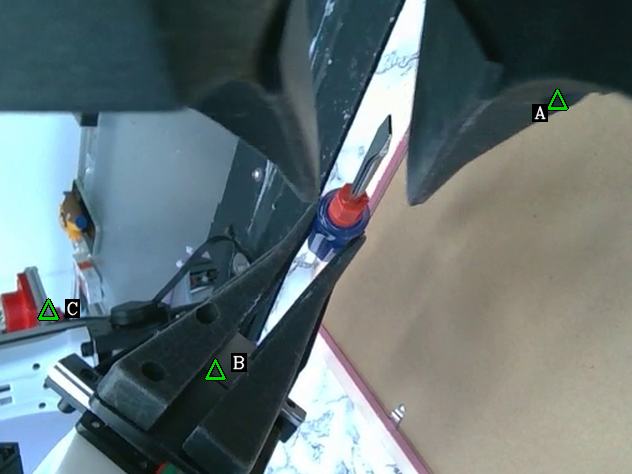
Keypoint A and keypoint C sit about 1516 mm from each other.
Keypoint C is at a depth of 1358 mm.
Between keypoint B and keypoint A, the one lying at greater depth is keypoint B.
